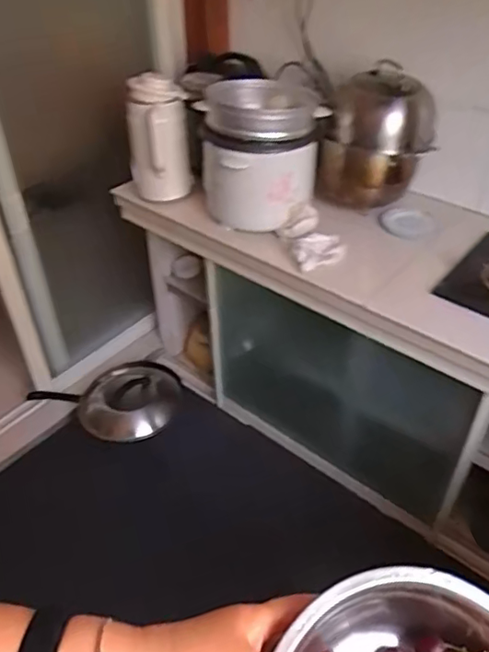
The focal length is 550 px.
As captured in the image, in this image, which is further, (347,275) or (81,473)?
(81,473)

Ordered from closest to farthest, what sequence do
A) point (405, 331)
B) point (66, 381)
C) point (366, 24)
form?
1. point (405, 331)
2. point (366, 24)
3. point (66, 381)

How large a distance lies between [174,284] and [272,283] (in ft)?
1.627

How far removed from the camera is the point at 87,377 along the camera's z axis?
6.264 ft

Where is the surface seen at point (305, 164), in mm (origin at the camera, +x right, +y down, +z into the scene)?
(135, -361, 1222)

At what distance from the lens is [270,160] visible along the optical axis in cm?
119.6

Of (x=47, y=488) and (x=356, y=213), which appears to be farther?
(x=47, y=488)

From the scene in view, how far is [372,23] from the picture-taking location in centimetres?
128.1

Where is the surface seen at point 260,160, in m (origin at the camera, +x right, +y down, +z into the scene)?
(0.034, -0.359, 1.190)

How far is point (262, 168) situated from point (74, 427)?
1.041 metres

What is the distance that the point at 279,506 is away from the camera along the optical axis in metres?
1.771

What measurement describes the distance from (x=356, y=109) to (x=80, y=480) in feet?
4.499

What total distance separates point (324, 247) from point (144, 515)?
1.090m

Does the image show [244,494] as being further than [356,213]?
Yes

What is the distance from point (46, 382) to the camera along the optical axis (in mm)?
1826

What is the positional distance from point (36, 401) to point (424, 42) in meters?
1.497

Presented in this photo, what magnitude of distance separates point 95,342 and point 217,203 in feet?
2.801

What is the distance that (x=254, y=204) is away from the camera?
1.275m

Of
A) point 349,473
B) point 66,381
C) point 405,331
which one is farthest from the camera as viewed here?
point 66,381

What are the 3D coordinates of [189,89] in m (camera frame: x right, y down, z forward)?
(-0.133, -0.569, 1.320)

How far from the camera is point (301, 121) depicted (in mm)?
1143

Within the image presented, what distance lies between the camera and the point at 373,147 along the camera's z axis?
4.032 feet

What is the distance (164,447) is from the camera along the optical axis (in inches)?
70.18
